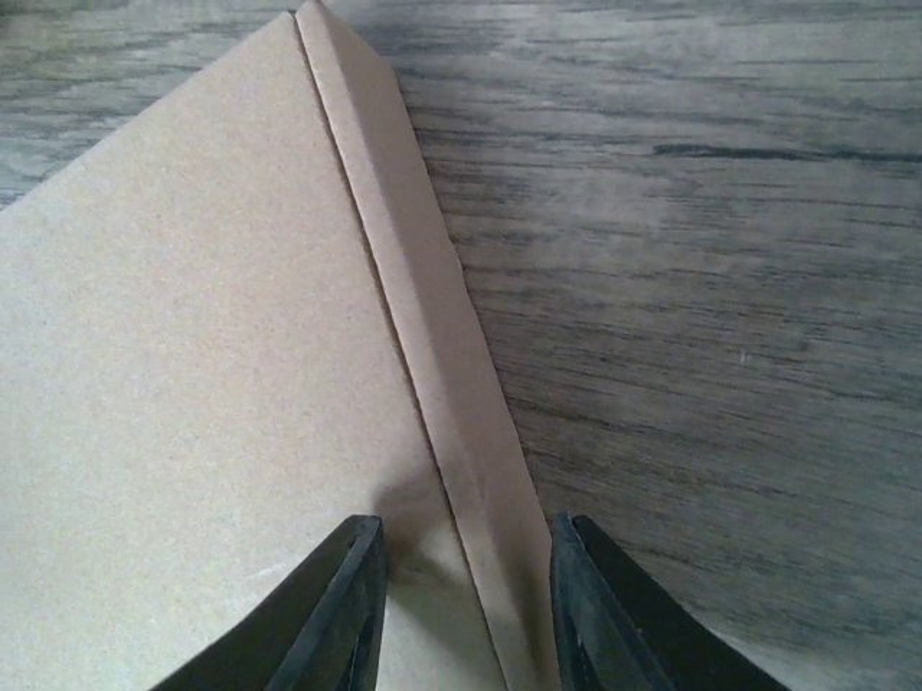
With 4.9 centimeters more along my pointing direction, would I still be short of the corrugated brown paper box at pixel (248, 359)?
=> No
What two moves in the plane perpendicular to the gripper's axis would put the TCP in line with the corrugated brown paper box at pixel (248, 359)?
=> Left: 4.1 centimeters and up: 2.5 centimeters
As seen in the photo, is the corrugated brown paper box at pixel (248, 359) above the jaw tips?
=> Yes
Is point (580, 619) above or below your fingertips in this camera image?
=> Below
